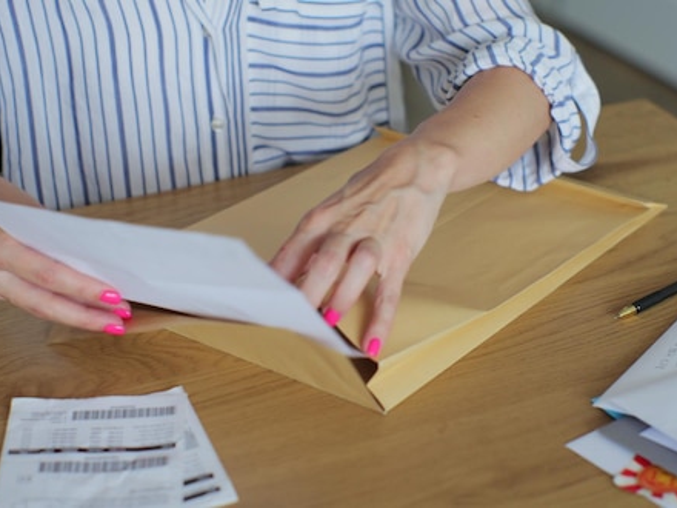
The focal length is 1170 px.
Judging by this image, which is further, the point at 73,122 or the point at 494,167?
the point at 73,122

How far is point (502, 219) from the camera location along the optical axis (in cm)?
113

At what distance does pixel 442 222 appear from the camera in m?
1.12

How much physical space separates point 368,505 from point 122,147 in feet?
2.39

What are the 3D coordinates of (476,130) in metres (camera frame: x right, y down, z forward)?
(0.13, -0.12, 1.11)

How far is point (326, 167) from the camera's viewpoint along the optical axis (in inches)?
49.1

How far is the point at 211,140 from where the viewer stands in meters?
1.40

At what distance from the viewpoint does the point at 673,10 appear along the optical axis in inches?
137

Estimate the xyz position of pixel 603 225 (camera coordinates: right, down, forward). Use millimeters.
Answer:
(253, -27, 1107)

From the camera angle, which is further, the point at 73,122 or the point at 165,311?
the point at 73,122

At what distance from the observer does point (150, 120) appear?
1.37 m

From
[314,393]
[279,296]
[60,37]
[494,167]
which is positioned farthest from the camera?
[60,37]

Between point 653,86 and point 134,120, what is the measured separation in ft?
8.15

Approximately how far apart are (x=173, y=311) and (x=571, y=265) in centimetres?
36

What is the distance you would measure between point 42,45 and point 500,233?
22.9 inches

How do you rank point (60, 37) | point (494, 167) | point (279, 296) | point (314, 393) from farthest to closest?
point (60, 37), point (494, 167), point (314, 393), point (279, 296)

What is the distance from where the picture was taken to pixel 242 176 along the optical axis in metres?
1.32

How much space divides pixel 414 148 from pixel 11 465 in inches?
17.2

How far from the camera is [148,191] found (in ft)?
4.59

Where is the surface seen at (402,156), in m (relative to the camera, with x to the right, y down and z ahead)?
(0.06, -0.09, 1.02)

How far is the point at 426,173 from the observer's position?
102 cm

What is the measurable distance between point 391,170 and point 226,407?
0.84 ft
